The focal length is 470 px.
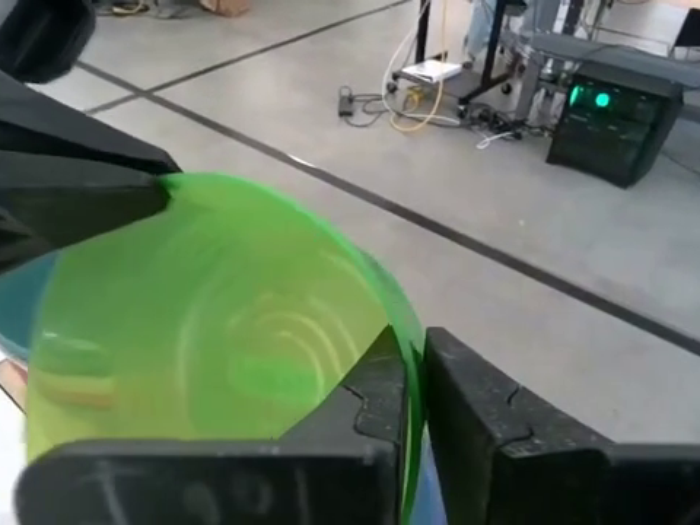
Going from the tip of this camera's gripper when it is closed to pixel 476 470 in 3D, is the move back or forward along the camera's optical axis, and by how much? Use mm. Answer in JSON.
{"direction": "back", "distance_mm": 45}

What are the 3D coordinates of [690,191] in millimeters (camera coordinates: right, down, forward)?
(1722, -358, 2303)

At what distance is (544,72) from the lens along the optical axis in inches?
109.59

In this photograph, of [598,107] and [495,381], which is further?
[598,107]

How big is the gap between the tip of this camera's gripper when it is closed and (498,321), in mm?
1641

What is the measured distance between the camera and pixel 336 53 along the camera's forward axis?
3721 mm

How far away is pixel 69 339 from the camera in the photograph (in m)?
0.146

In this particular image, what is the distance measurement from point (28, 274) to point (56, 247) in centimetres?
16.7

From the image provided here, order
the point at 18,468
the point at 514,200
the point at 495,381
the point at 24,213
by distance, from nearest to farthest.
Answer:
the point at 495,381, the point at 24,213, the point at 18,468, the point at 514,200

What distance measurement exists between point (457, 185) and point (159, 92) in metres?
2.047

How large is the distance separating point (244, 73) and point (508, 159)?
1963 millimetres

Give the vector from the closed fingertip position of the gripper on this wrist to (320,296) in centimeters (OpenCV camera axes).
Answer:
(-2.5, -0.9, 3.3)

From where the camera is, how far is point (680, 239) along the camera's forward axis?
2015 mm

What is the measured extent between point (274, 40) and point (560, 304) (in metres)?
3.290

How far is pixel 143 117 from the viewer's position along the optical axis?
2.867 m

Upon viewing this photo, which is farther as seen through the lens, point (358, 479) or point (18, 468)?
point (18, 468)

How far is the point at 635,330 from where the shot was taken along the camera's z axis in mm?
1626

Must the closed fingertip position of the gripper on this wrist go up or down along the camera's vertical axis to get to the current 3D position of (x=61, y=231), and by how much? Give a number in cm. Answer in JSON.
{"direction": "up", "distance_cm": 2.8}

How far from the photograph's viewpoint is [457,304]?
1725 millimetres

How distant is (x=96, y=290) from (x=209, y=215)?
4.3cm

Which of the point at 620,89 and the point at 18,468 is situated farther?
the point at 620,89

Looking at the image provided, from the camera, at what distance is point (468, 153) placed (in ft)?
8.445

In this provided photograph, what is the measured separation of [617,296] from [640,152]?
3.167 feet

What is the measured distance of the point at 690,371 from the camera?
1.489 m

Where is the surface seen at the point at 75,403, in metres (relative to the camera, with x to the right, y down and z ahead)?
(-0.082, 0.042, 0.144)

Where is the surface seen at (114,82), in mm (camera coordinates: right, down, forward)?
(-1567, -1202, 3241)

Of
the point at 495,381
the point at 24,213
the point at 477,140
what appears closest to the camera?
the point at 495,381
